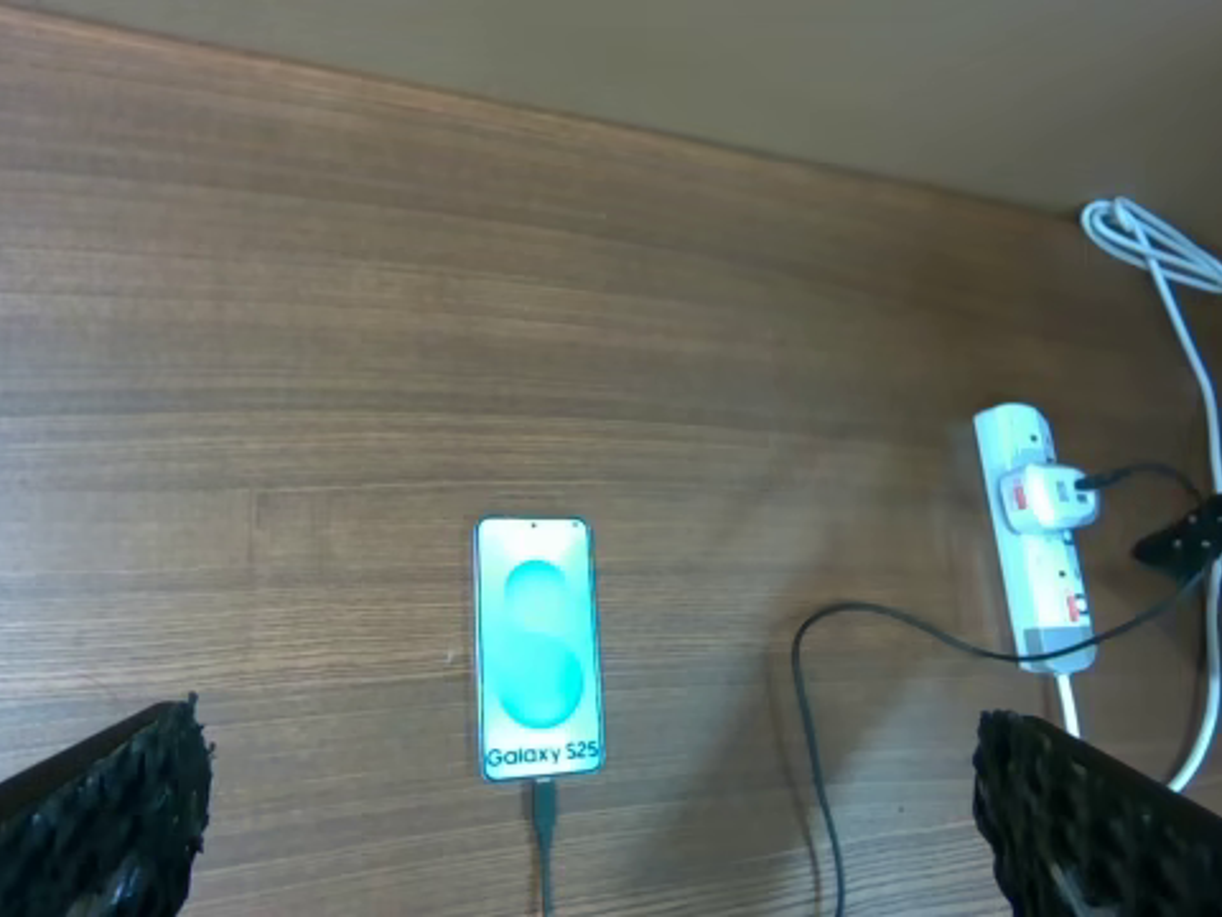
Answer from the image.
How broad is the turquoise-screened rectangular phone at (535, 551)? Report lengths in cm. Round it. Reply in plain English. The turquoise-screened rectangular phone at (535, 551) is roughly 7 cm across.
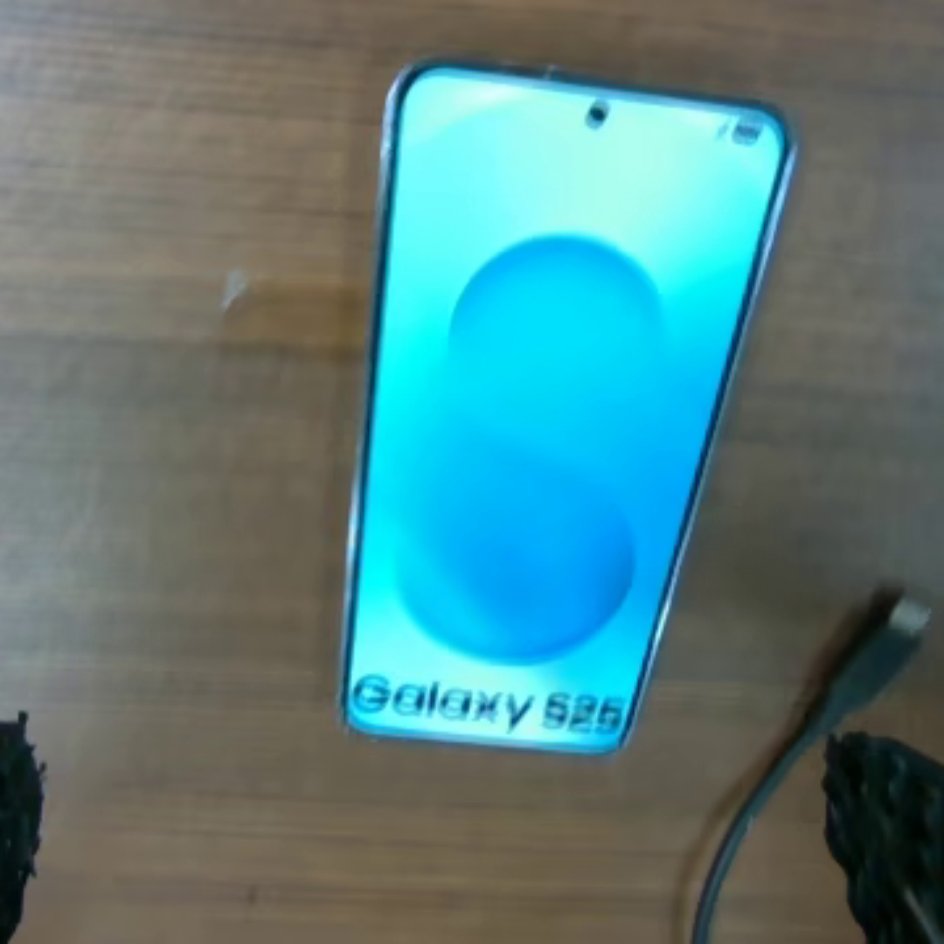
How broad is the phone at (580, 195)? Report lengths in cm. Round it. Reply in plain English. The phone at (580, 195) is roughly 7 cm across.
